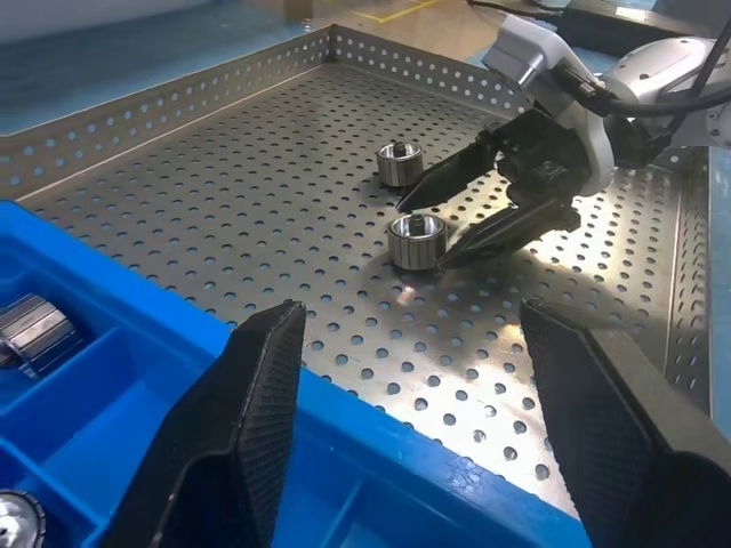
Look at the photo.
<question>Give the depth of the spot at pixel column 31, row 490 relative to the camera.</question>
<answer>141 millimeters</answer>
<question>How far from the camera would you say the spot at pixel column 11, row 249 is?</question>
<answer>185 millimeters</answer>
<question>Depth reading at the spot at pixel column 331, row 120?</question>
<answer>409 millimeters</answer>
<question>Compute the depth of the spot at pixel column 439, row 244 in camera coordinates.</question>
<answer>263 millimeters</answer>
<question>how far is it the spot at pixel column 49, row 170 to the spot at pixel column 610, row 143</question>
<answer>358 millimeters</answer>
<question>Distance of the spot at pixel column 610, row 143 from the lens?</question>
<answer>254 millimeters</answer>
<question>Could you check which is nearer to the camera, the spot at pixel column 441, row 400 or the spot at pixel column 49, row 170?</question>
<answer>The spot at pixel column 441, row 400</answer>
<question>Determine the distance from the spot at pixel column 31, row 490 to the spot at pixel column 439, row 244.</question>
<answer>212 millimeters</answer>
